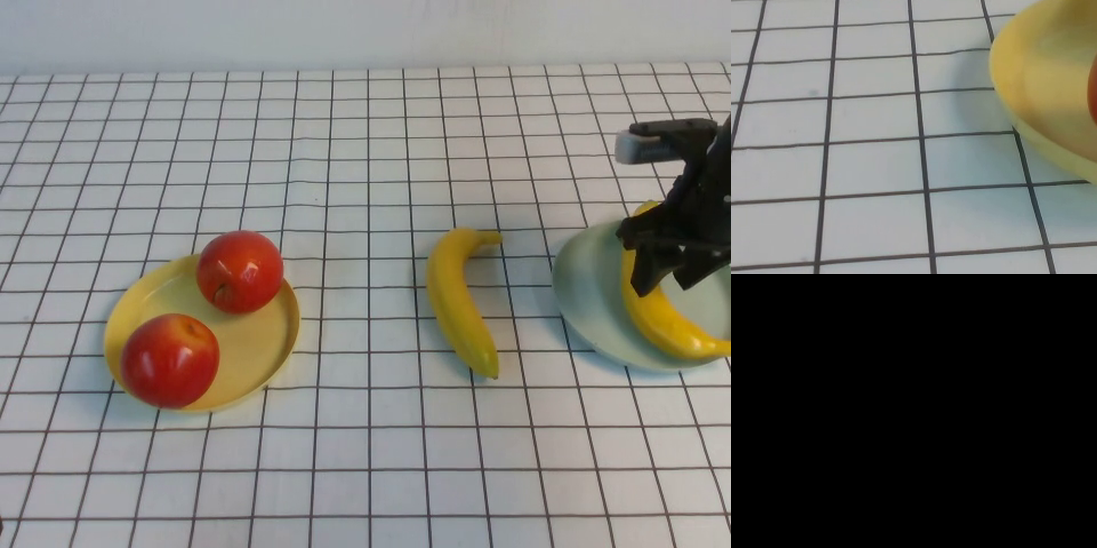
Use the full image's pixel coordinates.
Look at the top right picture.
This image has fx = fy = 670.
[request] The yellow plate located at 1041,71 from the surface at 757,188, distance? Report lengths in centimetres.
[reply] 16.2
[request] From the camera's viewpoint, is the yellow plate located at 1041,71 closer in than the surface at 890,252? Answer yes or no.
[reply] No
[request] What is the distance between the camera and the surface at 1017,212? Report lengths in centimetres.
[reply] 28.7
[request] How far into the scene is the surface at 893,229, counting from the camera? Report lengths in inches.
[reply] 11.2
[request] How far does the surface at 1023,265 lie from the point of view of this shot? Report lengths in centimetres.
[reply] 26.4
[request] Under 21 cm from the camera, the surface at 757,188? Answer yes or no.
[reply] No
